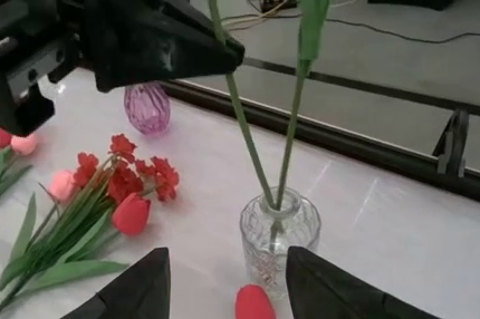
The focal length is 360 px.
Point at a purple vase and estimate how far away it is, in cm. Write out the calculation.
Pixel: (145, 108)
Endpoints: (125, 109), (170, 109)
Size in the image = 170 - 125 = 45 px
Physical size ≈ 5.9 cm
Distance = focal length × physical size / size in the image = 360 × 5.9 / 45 = 47.2 cm
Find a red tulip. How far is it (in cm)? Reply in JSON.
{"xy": [253, 312], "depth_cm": 29.6}
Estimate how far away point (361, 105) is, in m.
1.715
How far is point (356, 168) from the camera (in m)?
0.409
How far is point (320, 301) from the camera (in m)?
0.082
